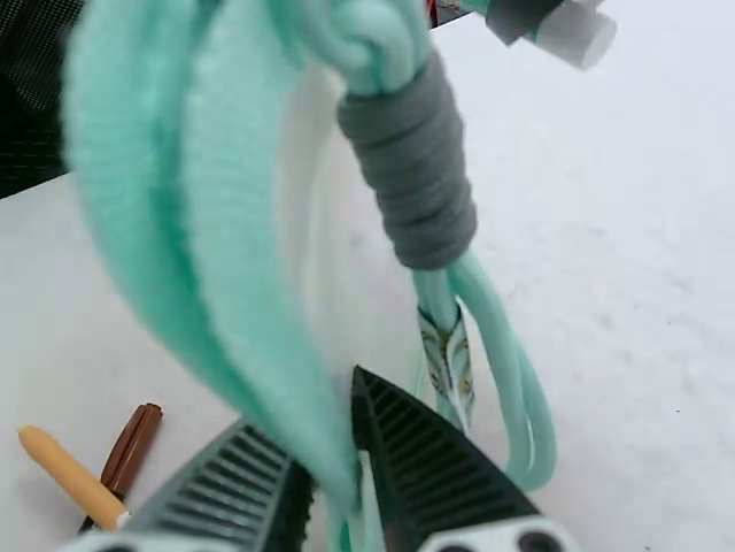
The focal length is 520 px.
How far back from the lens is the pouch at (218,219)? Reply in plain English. It's about 111 mm away.
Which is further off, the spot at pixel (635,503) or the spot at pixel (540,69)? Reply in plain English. The spot at pixel (540,69), by depth.
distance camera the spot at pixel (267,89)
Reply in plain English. Close to 114 mm.
